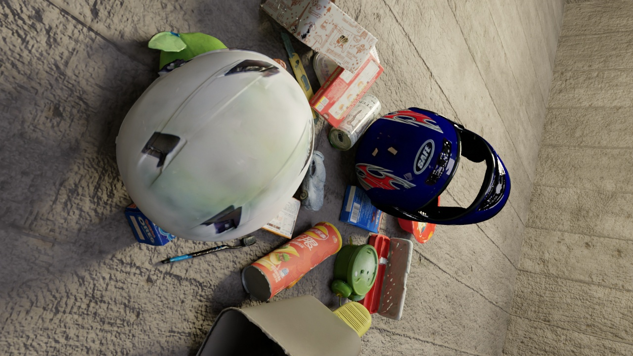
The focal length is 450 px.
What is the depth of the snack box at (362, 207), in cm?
108.1
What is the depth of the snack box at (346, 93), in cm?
88.8
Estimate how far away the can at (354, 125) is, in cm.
98.7
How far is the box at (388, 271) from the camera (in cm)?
113.3
